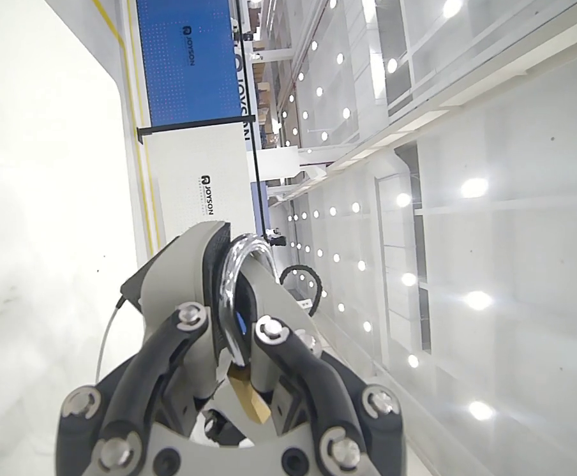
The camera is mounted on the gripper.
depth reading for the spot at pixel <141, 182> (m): 2.7
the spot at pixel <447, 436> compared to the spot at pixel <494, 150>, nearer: spot at pixel <494, 150>
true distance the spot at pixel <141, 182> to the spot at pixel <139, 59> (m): 1.2
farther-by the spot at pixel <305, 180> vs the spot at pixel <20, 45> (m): 9.6
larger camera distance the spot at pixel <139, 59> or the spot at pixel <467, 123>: spot at pixel <467, 123>
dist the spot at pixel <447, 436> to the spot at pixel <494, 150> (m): 6.3
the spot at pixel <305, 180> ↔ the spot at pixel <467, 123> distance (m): 4.5
